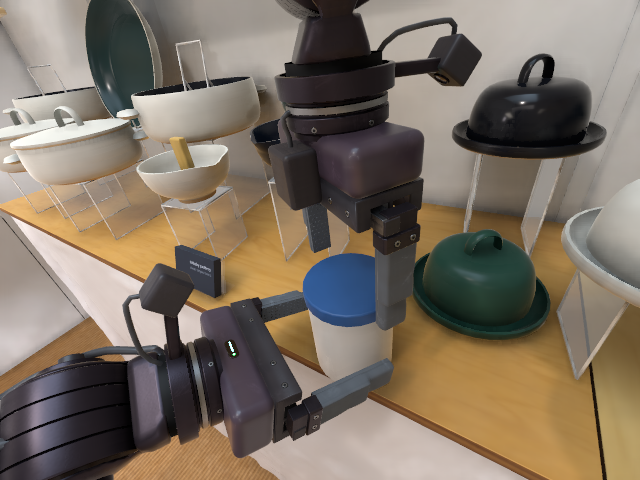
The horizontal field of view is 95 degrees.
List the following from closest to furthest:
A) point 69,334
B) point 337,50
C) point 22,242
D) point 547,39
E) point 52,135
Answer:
point 337,50 → point 547,39 → point 52,135 → point 22,242 → point 69,334

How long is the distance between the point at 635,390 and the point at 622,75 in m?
0.355

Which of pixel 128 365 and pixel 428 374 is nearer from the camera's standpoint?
pixel 128 365

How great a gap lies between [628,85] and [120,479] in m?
1.453

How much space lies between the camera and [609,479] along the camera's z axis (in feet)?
0.688

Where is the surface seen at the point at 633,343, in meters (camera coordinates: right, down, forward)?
(0.310, 0.102, 0.291)

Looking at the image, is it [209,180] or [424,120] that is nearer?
[209,180]

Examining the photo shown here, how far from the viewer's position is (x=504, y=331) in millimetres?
311

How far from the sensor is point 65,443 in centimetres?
15.9

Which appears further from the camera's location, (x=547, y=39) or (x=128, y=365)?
(x=547, y=39)

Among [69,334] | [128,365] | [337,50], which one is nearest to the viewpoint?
[337,50]

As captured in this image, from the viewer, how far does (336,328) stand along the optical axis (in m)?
0.242

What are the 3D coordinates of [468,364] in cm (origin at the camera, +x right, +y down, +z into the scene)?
(14.7, 12.4, 29.2)

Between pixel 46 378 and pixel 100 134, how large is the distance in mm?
476

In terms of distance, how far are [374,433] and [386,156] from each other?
341 millimetres

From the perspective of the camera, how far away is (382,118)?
168 millimetres

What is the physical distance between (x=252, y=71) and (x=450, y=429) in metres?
0.687

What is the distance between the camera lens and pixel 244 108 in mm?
512

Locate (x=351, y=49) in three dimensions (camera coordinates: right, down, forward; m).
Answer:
(0.015, -0.091, 0.141)

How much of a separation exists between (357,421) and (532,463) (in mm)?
185

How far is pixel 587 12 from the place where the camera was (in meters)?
0.344

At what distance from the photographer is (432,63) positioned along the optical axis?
0.186 m

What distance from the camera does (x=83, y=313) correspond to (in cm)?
149.4
